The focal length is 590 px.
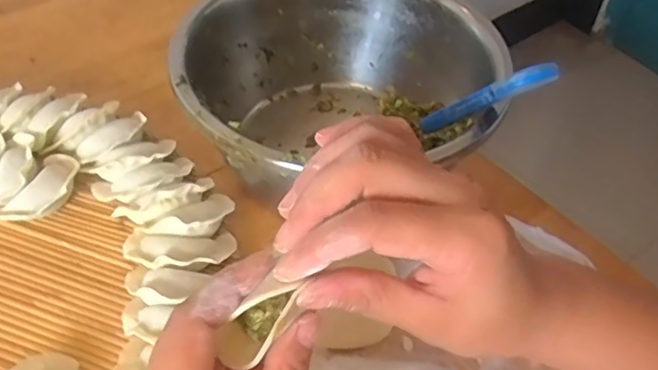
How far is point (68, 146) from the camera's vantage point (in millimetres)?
415

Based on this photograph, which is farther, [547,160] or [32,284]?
[547,160]

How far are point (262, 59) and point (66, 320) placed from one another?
0.243m

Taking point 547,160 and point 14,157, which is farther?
point 547,160

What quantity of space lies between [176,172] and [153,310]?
4.01 inches

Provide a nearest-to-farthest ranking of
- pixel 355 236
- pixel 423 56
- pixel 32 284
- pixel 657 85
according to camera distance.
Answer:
pixel 355 236, pixel 32 284, pixel 423 56, pixel 657 85

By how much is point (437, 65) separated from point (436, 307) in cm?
27.3

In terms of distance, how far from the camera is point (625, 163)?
59.14 inches

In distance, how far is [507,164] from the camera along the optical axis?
160.2cm

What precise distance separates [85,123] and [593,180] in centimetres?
142.9

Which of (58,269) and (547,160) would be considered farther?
(547,160)

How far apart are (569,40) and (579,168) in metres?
0.338

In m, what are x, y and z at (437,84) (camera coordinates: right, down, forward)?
(0.084, -0.077, 0.455)

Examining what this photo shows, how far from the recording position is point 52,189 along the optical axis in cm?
37.7

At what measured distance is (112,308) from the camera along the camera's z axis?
0.343 metres

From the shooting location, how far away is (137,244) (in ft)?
1.190

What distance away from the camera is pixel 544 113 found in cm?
155.6

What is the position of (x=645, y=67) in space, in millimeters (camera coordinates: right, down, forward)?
(836, -311, 1549)

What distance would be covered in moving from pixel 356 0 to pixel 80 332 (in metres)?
0.310

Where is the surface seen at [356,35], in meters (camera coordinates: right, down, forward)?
(0.022, -0.121, 0.483)

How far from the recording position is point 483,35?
413 millimetres

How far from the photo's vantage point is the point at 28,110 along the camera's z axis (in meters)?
0.424

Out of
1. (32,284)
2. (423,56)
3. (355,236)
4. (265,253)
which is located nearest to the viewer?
(355,236)
